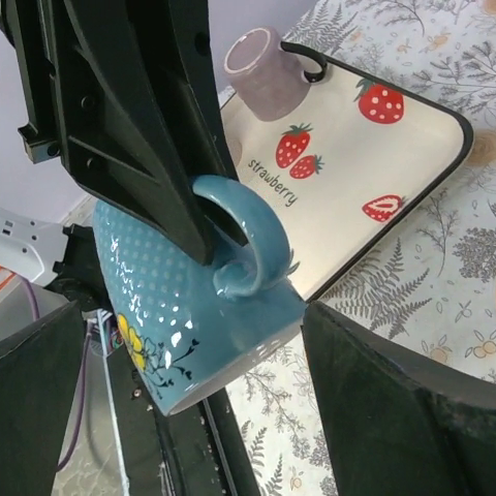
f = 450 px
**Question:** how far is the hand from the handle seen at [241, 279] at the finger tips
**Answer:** Close to 2.9 cm.

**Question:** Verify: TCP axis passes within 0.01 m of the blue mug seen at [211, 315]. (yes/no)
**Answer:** no

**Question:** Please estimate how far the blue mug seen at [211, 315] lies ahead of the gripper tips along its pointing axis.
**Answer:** Approximately 1.1 cm.

